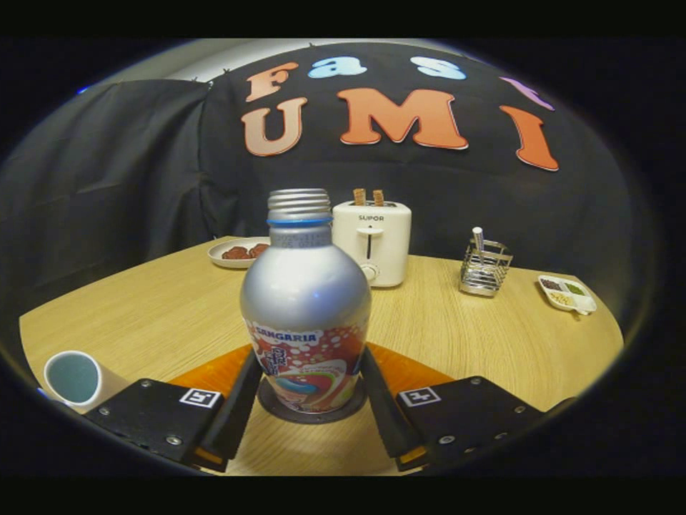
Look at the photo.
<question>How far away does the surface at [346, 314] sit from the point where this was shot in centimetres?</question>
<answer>9.7</answer>
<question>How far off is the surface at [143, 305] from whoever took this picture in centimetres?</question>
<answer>30.3</answer>
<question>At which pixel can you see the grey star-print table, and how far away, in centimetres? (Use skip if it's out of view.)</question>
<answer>skip</answer>
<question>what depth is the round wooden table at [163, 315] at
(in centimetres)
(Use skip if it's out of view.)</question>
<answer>28.6</answer>
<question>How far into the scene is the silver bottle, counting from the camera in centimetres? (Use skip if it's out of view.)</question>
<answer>9.0</answer>
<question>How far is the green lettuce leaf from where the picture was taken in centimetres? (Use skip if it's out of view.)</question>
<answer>skip</answer>
